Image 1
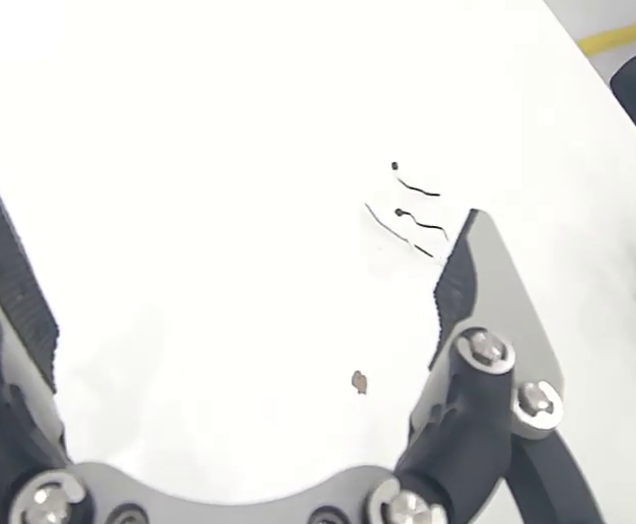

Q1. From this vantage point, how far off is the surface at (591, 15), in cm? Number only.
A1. 239.8

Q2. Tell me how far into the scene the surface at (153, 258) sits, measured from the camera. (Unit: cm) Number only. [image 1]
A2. 26.8

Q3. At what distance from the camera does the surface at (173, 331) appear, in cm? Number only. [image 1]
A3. 26.2

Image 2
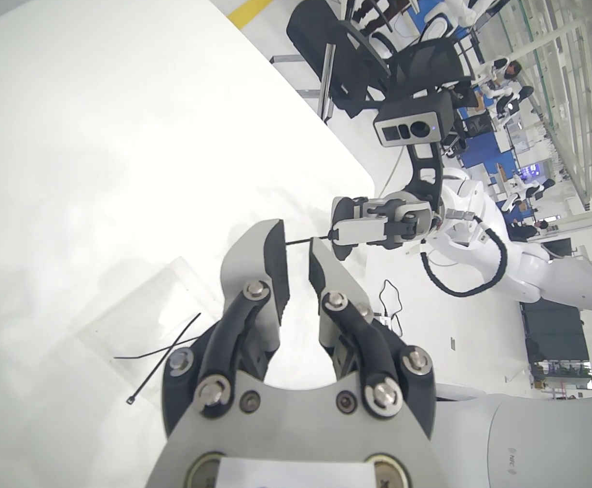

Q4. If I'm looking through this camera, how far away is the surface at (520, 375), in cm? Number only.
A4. 383.1

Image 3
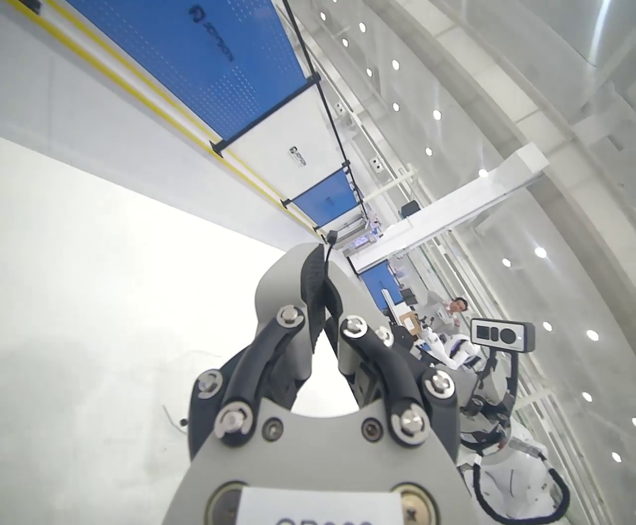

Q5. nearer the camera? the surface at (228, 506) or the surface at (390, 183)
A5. surface at (228, 506)

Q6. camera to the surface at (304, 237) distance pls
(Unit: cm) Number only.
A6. 391.7

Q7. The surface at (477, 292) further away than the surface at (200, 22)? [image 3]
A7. yes

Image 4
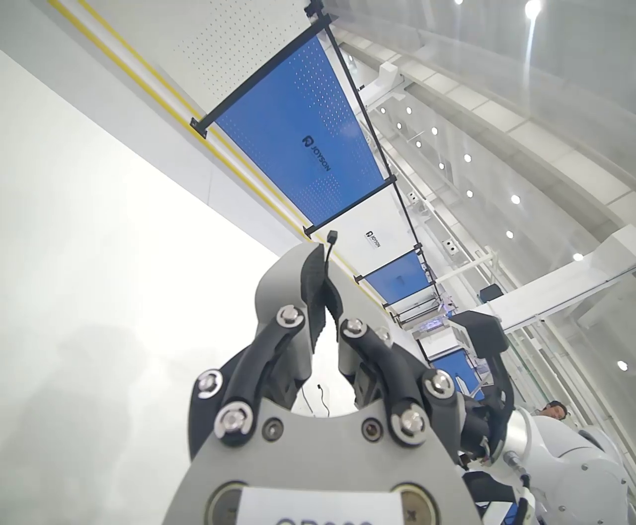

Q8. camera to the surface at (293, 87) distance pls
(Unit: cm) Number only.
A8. 176.2

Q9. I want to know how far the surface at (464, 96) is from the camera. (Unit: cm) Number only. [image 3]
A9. 394.8

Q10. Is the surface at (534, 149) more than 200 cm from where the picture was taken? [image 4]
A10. yes

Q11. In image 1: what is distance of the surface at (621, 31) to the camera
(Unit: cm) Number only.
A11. 247.3

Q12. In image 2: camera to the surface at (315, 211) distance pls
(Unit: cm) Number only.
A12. 41.1

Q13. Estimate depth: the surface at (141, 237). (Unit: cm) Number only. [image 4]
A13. 24.6

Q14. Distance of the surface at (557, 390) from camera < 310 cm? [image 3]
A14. no

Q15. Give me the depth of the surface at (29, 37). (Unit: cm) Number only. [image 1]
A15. 25.8

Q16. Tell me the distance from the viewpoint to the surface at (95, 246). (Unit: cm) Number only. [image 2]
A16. 20.0

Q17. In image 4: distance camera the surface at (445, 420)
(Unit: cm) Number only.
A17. 6.2

